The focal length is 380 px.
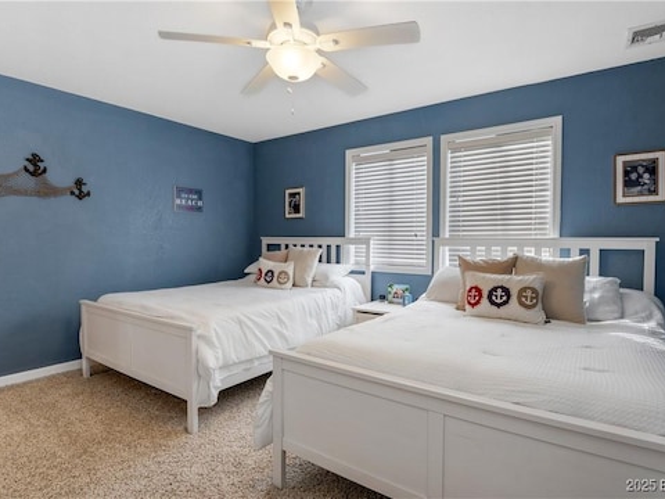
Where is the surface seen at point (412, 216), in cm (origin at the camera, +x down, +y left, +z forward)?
(-32, -78, 366)

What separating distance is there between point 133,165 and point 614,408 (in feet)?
13.4

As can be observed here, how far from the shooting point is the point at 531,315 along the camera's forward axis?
2.04 metres

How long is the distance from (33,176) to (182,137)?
4.63 feet

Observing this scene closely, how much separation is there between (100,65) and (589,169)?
3659 mm

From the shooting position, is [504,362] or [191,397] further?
[191,397]

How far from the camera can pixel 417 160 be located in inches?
142

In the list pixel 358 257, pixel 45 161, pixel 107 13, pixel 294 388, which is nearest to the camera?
pixel 294 388

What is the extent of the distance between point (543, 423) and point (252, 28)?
240 cm

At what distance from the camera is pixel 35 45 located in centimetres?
256

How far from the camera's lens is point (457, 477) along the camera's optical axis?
1.29 metres

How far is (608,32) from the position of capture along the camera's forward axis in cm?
219

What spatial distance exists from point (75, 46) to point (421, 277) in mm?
3136

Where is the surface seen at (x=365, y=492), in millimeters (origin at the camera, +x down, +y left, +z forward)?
(1104, -152, 1718)

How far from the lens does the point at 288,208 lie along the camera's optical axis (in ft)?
15.0

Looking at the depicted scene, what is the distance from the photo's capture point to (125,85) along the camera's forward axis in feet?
10.4

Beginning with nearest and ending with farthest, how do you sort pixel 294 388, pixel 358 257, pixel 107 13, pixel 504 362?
pixel 504 362
pixel 294 388
pixel 107 13
pixel 358 257

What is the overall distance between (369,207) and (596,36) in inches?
90.0

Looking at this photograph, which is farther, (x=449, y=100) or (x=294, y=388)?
(x=449, y=100)

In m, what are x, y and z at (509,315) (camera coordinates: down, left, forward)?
(0.37, -1.00, 2.09)

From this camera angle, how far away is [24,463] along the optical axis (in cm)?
201

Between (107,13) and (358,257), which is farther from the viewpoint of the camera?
(358,257)

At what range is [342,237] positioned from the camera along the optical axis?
13.4ft
